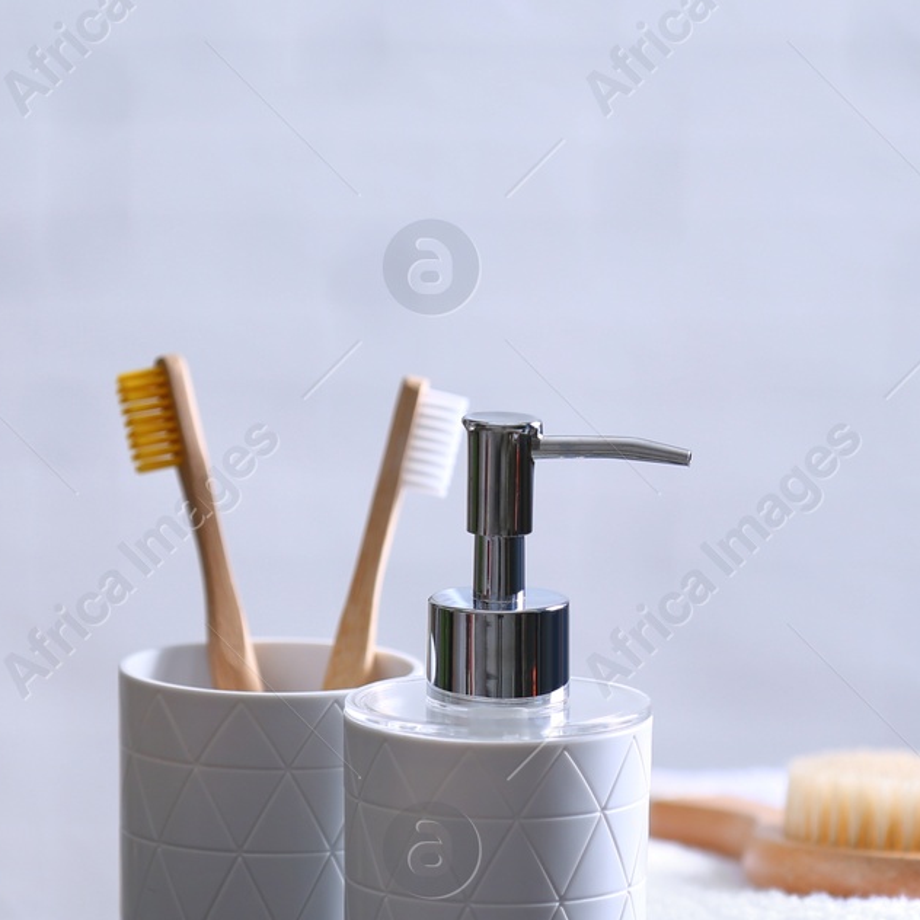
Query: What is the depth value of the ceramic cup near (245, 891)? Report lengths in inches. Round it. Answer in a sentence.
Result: Seen from the camera, the ceramic cup near (245, 891) lies at a depth of 31 in.
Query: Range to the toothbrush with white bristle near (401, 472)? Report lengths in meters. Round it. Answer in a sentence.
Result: The distance between the lens and the toothbrush with white bristle near (401, 472) is 0.80 m.
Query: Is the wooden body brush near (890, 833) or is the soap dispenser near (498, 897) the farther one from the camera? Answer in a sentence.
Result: From the camera's viewpoint, the farther of the wooden body brush near (890, 833) and the soap dispenser near (498, 897) is the wooden body brush.
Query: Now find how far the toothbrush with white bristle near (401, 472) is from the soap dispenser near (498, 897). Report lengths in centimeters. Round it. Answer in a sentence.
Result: A string stretched from the soap dispenser near (498, 897) to the toothbrush with white bristle near (401, 472) would measure 12 cm.
